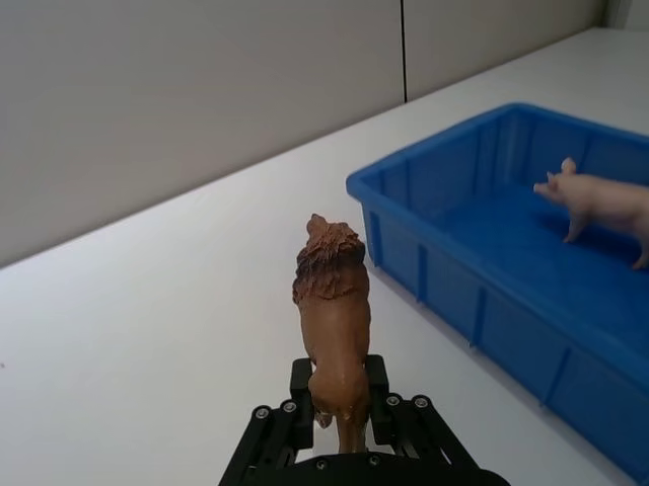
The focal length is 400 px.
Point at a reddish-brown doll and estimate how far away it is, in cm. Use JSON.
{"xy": [333, 320], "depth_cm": 16.1}
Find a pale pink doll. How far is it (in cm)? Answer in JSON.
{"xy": [605, 204], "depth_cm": 25.4}
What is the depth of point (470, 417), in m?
0.20
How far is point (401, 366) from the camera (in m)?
0.23
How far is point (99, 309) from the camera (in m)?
0.30
